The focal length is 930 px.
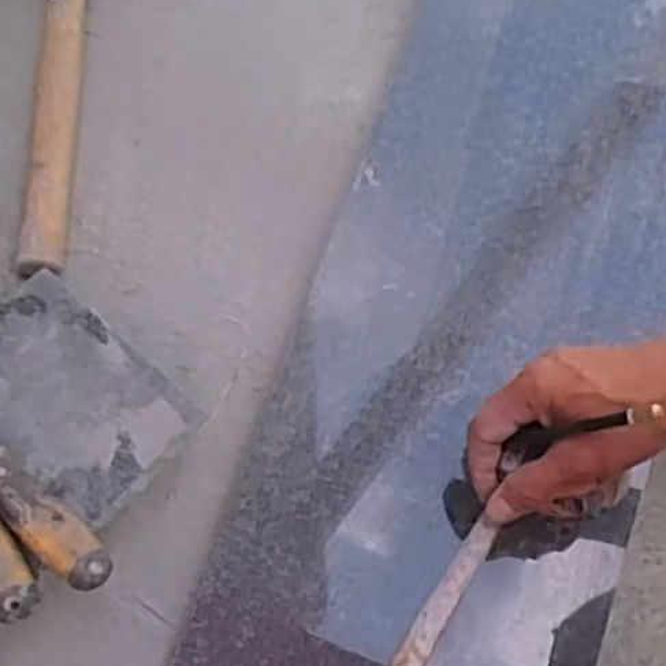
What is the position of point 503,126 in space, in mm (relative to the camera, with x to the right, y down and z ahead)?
(129, -151, 731)

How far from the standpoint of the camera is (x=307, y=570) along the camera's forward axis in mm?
595

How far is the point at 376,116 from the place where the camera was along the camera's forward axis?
75.4 cm

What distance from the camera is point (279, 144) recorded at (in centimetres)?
76.9

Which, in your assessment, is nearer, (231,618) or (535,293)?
(231,618)

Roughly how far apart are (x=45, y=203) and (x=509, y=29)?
37.8 centimetres

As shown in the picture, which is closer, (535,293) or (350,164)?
(535,293)

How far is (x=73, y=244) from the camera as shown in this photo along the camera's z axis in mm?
723

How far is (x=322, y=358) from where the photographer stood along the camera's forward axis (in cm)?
65.5

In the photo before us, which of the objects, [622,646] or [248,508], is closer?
[248,508]

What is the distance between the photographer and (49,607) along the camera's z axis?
60.4cm

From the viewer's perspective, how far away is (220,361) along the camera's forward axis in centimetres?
68.3

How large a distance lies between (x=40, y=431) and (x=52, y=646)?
0.475 ft

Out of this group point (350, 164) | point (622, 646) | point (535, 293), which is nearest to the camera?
point (535, 293)

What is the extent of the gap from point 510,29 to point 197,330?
13.35 inches

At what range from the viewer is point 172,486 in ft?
2.122

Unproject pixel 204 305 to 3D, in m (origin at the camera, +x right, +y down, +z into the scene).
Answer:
(-0.095, -0.018, 0.703)

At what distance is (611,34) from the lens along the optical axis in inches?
30.27

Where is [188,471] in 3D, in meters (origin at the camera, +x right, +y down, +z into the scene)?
(-0.102, 0.098, 0.652)

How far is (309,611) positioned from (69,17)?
0.494 metres

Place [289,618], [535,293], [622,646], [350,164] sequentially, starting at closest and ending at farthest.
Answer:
[289,618] → [535,293] → [350,164] → [622,646]

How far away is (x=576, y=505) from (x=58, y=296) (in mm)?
352

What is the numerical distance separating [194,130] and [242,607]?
15.05 inches
